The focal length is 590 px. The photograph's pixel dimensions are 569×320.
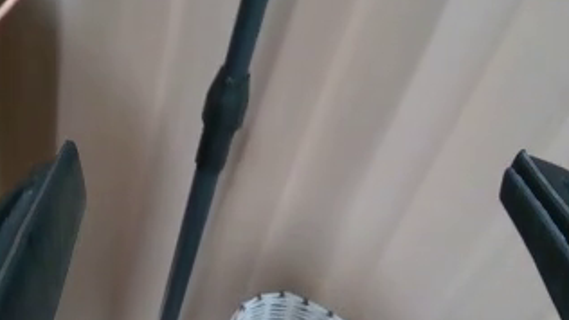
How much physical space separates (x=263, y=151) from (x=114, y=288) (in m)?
0.39

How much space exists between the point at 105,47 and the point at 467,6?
0.39 metres

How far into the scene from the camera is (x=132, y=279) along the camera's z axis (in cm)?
91.0

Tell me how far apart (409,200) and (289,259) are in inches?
7.60

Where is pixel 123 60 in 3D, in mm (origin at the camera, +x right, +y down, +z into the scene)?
(-181, -110, 654)

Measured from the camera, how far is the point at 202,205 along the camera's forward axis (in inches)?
20.28

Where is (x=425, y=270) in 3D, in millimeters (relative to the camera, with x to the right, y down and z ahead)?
(211, 168, 882)

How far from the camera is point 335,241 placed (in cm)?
83.2

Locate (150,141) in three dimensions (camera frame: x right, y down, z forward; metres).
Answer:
(-0.169, -0.022, 0.732)

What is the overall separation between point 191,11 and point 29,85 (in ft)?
0.71

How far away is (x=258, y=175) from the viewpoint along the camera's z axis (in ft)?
2.43

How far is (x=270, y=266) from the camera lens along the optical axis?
0.86m

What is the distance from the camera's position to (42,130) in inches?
28.14

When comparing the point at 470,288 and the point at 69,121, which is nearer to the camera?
the point at 69,121

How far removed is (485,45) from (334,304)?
45.9 centimetres

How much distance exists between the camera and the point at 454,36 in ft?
2.14

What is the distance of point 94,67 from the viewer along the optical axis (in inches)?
25.75

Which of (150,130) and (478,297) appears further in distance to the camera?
(478,297)

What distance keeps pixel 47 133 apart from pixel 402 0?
44.8cm

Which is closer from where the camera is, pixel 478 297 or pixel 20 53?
pixel 20 53

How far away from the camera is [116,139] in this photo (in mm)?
727
